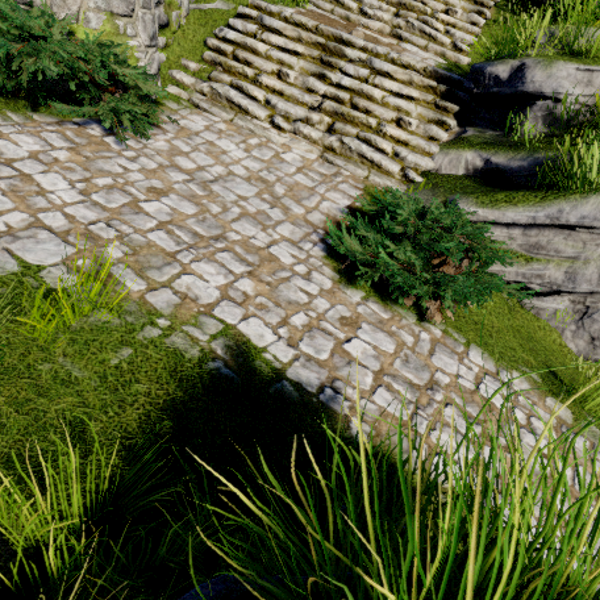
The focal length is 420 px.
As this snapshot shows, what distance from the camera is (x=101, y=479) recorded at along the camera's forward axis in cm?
228

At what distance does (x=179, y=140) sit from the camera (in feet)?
20.8

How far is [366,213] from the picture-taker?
20.1 ft

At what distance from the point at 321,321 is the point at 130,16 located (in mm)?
5553

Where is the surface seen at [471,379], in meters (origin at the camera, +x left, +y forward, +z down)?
(-1.82, 4.36, 0.84)

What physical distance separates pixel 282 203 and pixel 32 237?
3.07 meters

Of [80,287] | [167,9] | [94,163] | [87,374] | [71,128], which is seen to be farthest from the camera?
[167,9]

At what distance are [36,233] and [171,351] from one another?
176cm

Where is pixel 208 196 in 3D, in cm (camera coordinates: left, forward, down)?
(114, 541, -131)

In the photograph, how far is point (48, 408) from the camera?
8.87ft

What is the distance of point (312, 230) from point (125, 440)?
365 cm

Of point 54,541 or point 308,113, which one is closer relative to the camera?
point 54,541

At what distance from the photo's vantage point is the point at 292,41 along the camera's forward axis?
820 cm

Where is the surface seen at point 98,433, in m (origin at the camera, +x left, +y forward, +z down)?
(1.25, 2.68, 0.83)

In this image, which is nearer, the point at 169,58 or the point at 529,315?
the point at 529,315

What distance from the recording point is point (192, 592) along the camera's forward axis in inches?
68.7

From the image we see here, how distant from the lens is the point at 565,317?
19.3 feet

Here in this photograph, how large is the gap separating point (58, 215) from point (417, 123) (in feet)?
19.4

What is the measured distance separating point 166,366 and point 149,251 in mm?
1441

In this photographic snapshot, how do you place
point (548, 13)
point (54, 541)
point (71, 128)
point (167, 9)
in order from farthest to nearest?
1. point (167, 9)
2. point (548, 13)
3. point (71, 128)
4. point (54, 541)

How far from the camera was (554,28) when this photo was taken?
639cm

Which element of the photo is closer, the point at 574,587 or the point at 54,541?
the point at 574,587

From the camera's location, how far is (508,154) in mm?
6328
